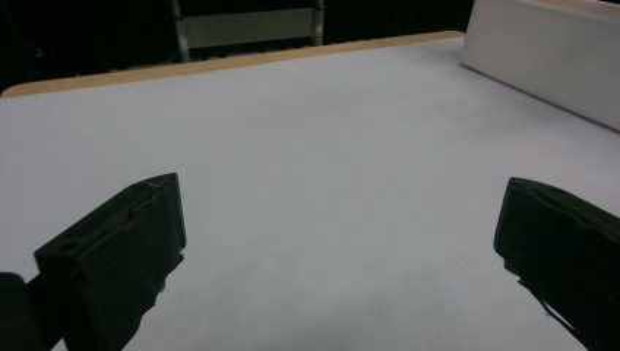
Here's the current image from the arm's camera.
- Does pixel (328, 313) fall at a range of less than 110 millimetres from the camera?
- No.
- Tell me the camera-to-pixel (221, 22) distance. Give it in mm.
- That's 1605 millimetres.
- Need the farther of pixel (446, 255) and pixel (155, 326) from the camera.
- Farther: pixel (446, 255)
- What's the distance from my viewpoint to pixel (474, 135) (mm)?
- 307 millimetres, roughly.
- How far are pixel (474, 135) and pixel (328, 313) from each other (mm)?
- Close to 236 millimetres.
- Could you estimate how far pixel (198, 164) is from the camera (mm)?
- Pixel (198, 164) sits about 252 millimetres away.
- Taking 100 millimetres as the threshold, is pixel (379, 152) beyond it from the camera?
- Yes.
